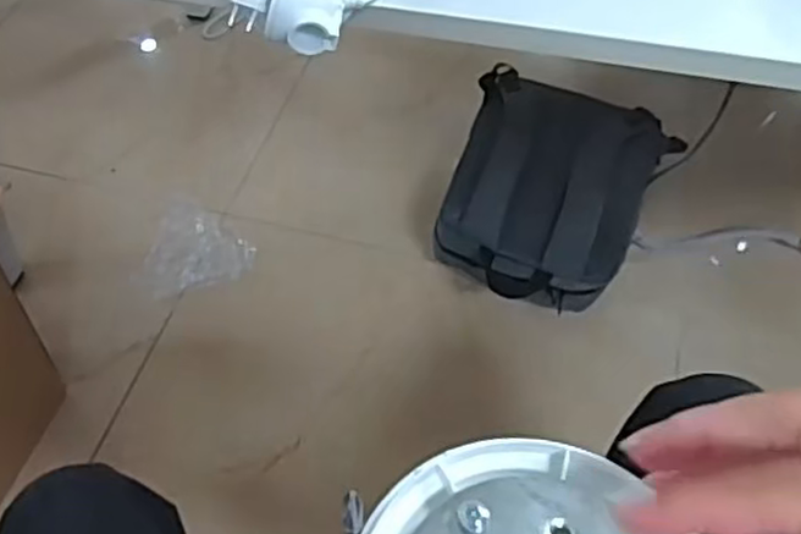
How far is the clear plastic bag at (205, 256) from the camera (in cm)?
154.7
